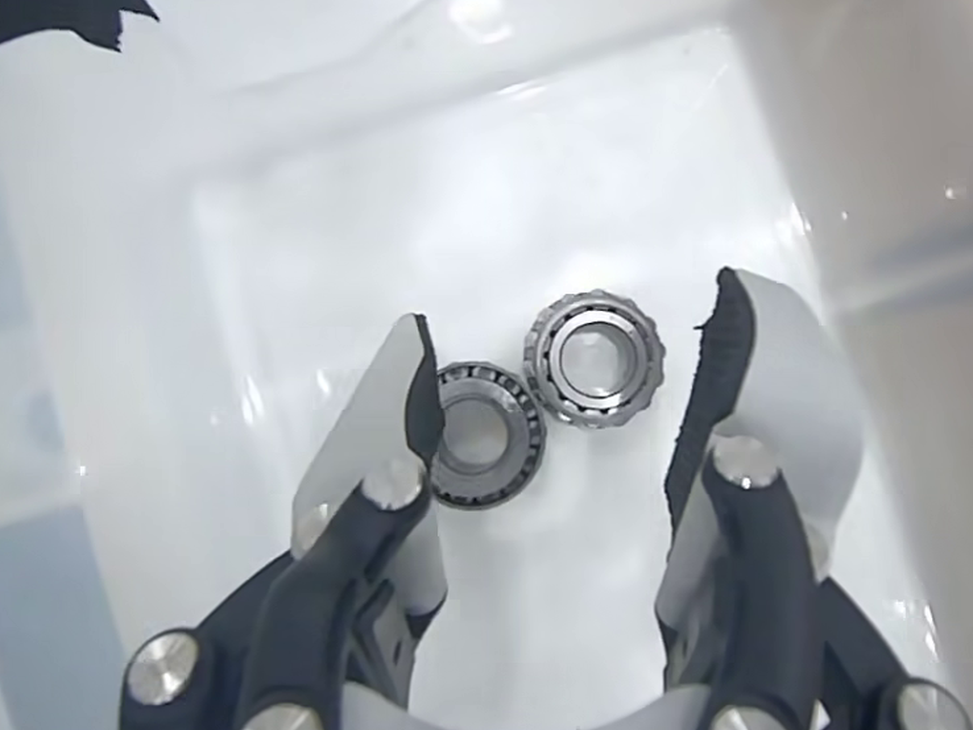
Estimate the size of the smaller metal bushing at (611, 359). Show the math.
Actual span ≈ 3.6 cm
Edges: (525, 359), (662, 359)
Apparent span = 662 − 525 = 137 px
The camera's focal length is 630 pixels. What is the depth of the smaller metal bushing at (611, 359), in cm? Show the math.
Distance = focal length × actual span ÷ apparent span = 630 × 3.6 ÷ 137 = 16.6 cm
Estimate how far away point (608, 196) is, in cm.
18.1
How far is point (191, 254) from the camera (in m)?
0.18
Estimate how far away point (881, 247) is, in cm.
15.6
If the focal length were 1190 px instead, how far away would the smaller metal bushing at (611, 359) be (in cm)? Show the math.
Distance = focal length × actual span ÷ apparent span = 1190 × 3.6 ÷ 137 = 31.3 cm
